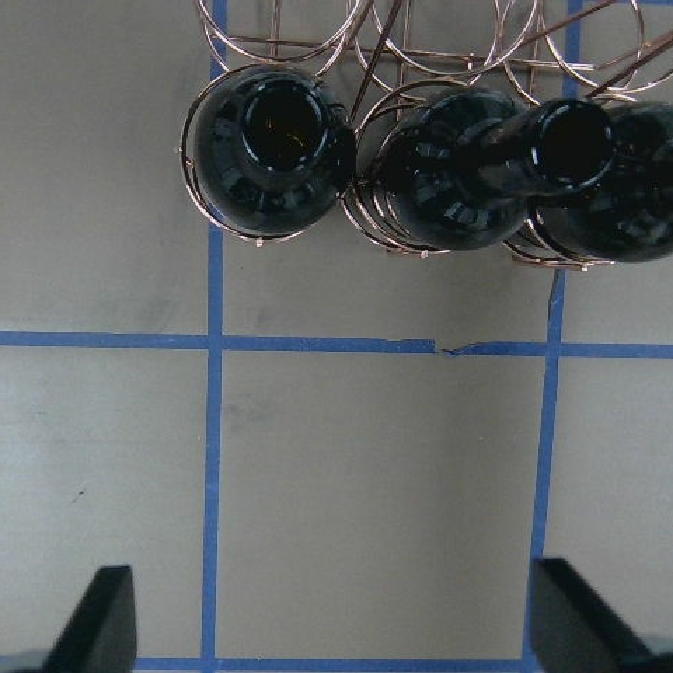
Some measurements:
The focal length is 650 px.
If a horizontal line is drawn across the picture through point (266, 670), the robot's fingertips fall above it.
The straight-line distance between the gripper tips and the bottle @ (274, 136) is 12 cm.
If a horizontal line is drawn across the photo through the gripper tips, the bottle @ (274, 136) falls above it.
